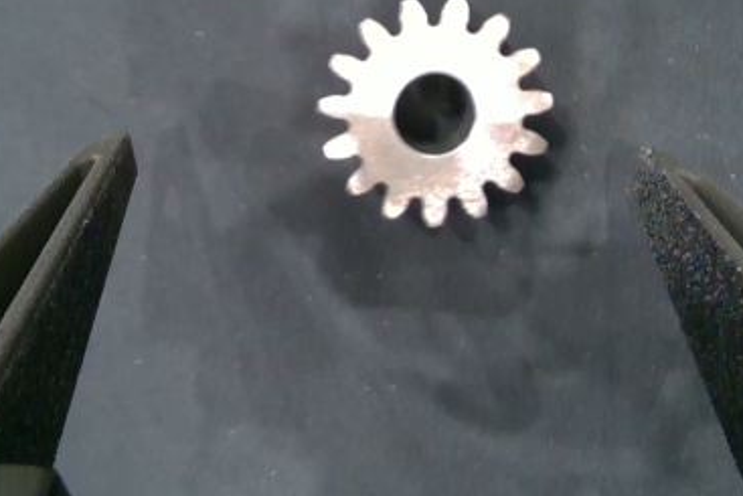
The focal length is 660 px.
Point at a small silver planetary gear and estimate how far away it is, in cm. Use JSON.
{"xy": [434, 110], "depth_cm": 13.1}
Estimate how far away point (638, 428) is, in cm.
15.4
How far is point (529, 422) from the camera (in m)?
0.156
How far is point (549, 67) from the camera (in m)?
0.139
